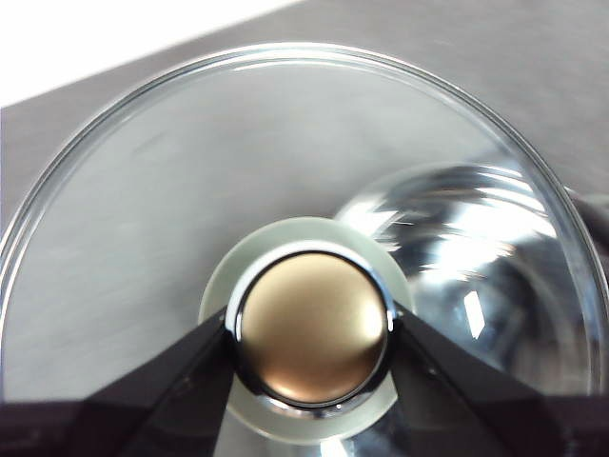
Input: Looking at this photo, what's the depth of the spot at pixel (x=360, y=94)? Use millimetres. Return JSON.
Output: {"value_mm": 519}
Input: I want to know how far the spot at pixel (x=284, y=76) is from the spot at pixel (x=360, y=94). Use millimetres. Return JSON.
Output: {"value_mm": 97}
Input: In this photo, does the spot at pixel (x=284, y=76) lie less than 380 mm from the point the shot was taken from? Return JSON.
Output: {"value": false}
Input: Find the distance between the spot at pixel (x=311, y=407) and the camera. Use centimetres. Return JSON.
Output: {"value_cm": 10.1}
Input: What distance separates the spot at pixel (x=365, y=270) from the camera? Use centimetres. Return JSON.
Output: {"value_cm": 10.8}
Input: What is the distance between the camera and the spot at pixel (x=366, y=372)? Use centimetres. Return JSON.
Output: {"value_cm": 10.2}
